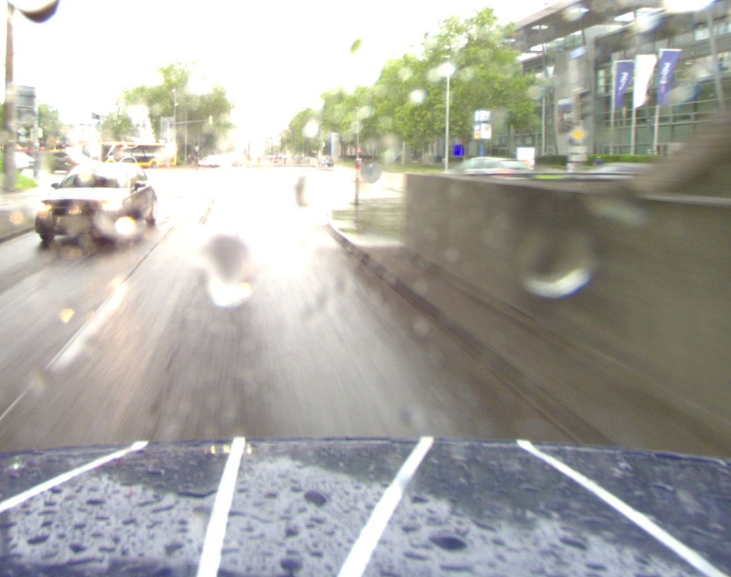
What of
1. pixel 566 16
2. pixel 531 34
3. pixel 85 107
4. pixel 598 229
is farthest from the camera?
pixel 531 34

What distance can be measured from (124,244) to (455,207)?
6.45m

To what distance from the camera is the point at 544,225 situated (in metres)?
4.33

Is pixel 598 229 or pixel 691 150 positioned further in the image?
pixel 691 150

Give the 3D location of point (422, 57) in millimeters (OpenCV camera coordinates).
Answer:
(6731, -28140, 66988)

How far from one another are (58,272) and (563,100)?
79961mm

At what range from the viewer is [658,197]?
536 centimetres

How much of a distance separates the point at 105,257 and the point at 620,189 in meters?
8.41

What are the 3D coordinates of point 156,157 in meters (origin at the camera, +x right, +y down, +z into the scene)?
(-26.19, -15.81, 64.38)

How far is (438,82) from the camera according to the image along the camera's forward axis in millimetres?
55876

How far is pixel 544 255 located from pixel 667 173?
1957mm

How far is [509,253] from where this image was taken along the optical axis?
4.91 meters

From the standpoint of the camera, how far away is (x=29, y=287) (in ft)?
21.7

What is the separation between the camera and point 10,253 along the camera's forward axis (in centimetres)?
848

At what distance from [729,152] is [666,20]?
68.7 meters

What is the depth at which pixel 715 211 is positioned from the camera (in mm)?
5103

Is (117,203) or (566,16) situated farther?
(566,16)

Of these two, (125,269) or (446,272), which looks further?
(125,269)

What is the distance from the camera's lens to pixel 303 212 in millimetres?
15513

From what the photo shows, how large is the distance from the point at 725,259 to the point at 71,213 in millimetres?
8766

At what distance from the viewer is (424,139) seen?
60.2 meters

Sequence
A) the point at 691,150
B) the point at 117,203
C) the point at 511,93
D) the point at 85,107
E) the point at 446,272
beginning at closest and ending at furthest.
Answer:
the point at 691,150 < the point at 446,272 < the point at 117,203 < the point at 85,107 < the point at 511,93

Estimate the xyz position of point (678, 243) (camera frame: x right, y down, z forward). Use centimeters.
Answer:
(150, -27, 321)
